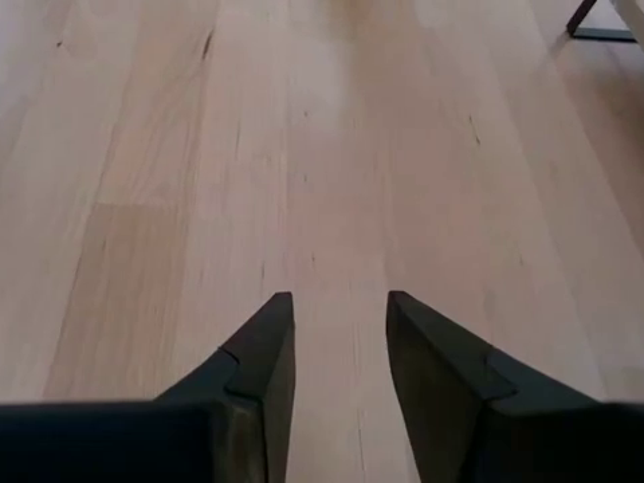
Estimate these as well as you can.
The range from the camera to the spot at column 8, row 112 is 0.225m.
In camera coordinates, the spot at column 625, row 362 has a depth of 0.205m.
The spot at column 372, row 164 is at a depth of 0.243m.
The spot at column 612, row 121 and the spot at column 372, row 164 sit about 0.170m from each other.
